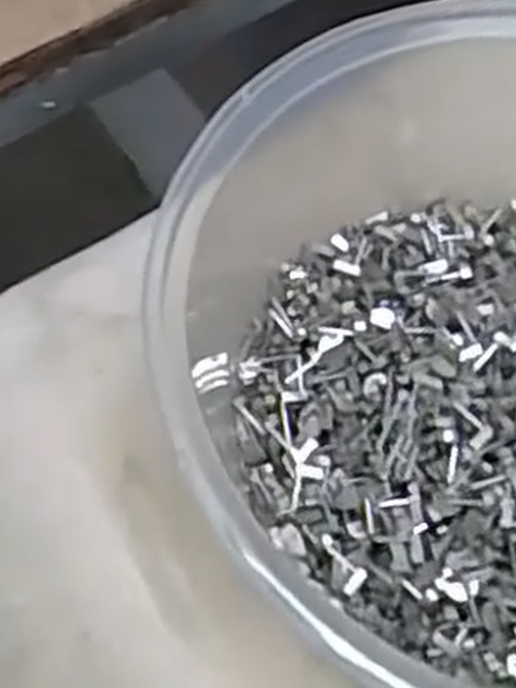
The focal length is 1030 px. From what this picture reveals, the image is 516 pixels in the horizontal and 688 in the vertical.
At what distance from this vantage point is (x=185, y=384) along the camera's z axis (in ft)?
0.584

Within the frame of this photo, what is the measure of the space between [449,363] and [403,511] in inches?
1.25

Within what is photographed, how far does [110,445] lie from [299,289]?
5.7 cm

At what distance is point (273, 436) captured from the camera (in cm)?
23.1

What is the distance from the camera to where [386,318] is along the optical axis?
0.228m

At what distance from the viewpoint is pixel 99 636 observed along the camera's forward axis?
0.727 feet

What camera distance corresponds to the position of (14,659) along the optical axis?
217 mm

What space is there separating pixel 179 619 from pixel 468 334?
0.281 ft

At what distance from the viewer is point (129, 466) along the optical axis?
0.786 feet

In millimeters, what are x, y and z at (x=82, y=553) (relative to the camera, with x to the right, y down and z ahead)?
(-39, 46, 230)

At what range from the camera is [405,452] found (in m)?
0.220

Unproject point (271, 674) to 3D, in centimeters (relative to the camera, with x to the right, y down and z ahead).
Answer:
(0.2, 6.7, 22.1)

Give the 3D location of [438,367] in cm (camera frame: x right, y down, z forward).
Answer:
(3.7, 0.4, 22.1)

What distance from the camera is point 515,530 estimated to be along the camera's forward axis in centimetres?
21.7

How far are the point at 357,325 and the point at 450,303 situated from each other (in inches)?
0.80

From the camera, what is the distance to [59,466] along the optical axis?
0.238 metres
